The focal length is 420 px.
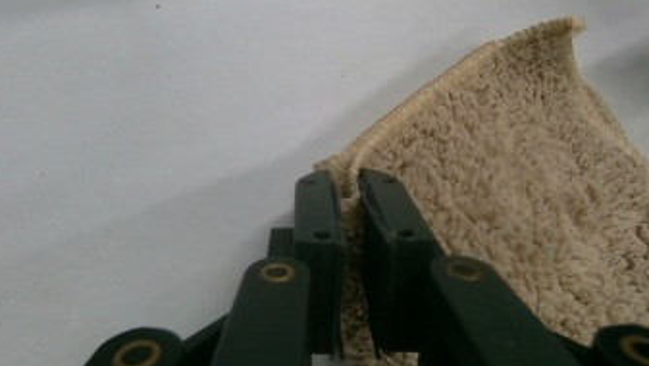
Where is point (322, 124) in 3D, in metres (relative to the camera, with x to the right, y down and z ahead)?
(-0.001, -0.018, 0.129)

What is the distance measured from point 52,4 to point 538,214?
0.15 metres

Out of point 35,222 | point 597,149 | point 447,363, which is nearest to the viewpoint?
point 447,363

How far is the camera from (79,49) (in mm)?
111

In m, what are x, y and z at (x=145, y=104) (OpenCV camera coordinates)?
(-0.049, -0.021, 0.112)

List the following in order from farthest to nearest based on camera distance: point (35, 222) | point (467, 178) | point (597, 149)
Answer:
point (597, 149)
point (467, 178)
point (35, 222)

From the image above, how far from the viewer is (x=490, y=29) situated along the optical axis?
17.7 cm

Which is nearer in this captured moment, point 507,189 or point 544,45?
point 507,189

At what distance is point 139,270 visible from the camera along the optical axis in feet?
0.31

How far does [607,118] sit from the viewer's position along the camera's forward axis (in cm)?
16.1

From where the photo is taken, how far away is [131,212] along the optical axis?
0.327 feet

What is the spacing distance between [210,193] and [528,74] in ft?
0.36

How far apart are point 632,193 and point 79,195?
160mm

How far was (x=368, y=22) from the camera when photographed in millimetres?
154

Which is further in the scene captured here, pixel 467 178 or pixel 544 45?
pixel 544 45

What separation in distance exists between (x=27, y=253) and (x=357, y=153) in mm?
79

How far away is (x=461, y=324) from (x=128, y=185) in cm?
8.3

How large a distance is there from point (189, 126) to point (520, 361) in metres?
0.10

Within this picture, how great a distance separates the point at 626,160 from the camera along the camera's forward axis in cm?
14.3

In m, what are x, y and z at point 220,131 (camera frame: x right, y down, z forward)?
(-0.029, -0.014, 0.116)

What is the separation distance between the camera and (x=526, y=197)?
122 mm

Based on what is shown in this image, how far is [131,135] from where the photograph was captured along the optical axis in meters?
0.11

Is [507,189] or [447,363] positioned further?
[507,189]
